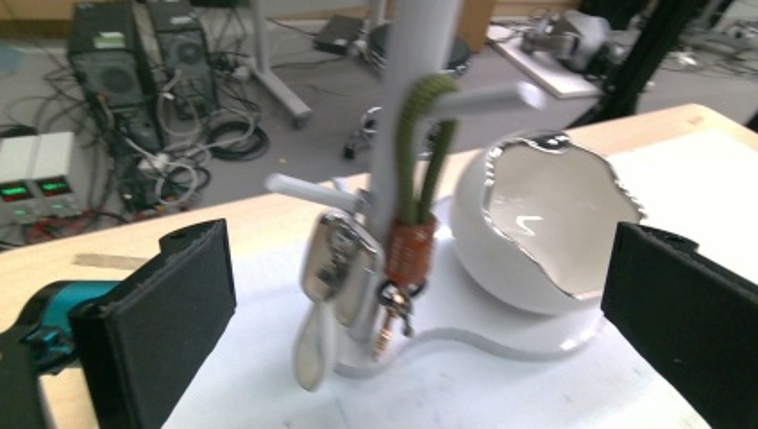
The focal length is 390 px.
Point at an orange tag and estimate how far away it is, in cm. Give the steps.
Pixel: (412, 238)
Edge pixels: (388, 248), (429, 253)
Span in the image = √((429 - 388)² + (253 - 248)²) = 41 px
Physical span ≈ 1.9 cm
Distance = focal length × physical span / span in the image = 390 × 1.9 / 41 = 18.1 cm
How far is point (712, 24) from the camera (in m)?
2.749
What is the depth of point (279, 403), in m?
0.238
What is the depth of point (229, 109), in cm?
153.3
